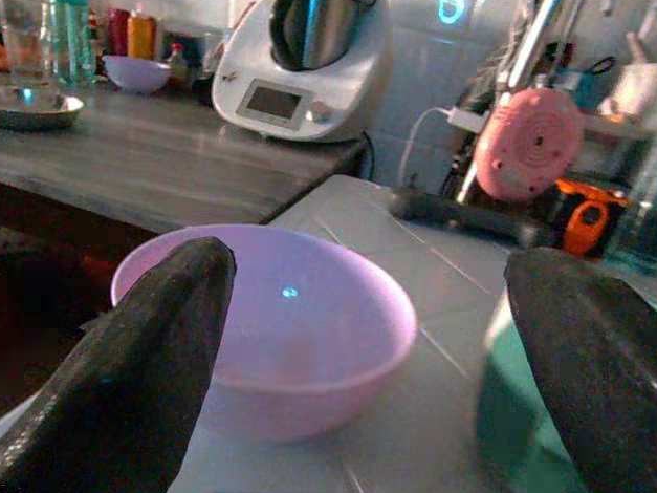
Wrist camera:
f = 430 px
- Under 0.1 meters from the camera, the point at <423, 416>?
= No
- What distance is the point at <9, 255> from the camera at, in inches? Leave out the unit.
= 41.1
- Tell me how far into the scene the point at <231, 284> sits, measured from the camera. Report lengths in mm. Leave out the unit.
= 99
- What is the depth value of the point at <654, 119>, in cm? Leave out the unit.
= 58.9
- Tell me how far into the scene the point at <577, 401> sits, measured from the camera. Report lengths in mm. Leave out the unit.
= 75
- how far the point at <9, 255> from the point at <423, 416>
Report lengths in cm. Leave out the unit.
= 117.2
